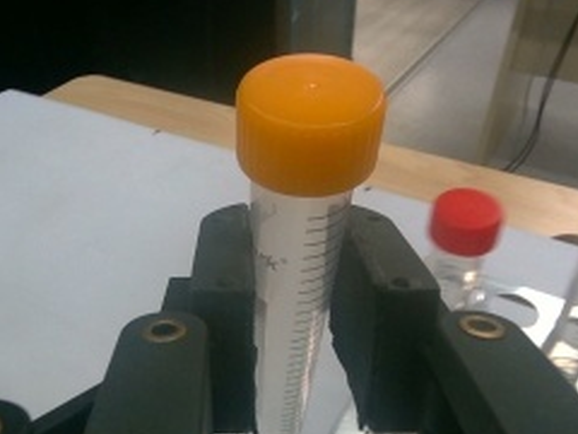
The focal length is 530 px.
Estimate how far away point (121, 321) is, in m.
0.305
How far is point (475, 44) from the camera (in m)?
2.423
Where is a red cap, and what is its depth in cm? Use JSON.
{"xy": [466, 220], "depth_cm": 15.4}
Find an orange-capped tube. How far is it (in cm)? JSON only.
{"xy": [309, 95], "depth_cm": 6.5}
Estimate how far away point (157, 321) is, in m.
0.073
